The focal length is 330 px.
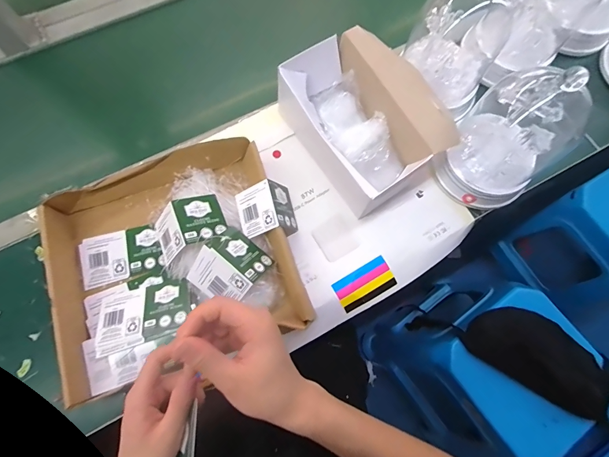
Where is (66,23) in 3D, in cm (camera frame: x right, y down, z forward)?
(-44.1, -38.0, 61.1)

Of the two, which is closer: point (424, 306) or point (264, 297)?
point (264, 297)

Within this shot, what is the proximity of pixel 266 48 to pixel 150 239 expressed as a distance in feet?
1.766

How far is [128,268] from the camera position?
18.75 inches

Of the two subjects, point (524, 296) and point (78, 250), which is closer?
point (78, 250)

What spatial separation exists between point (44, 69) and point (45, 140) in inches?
6.49

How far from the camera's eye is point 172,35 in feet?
2.224

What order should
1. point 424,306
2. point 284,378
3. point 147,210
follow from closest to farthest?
point 284,378 → point 147,210 → point 424,306

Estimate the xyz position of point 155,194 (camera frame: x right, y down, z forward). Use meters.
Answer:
(-0.226, -0.051, 0.500)

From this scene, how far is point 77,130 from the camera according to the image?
735 millimetres

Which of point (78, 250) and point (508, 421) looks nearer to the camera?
point (78, 250)

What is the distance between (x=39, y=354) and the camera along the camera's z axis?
0.449 meters

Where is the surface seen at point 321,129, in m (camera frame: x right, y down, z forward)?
(0.027, -0.151, 0.503)

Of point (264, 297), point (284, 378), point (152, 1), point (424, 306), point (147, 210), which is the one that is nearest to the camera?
point (284, 378)

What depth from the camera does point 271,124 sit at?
0.549m

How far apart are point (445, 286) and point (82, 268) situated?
0.994m

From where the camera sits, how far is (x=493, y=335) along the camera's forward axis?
70.5 centimetres

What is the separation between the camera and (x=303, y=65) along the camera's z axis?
0.483 meters

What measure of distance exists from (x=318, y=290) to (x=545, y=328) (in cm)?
55.1

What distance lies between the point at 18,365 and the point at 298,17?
826 millimetres

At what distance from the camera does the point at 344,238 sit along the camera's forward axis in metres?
0.506

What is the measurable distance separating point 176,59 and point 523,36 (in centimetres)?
65.9

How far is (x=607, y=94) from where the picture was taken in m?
0.623
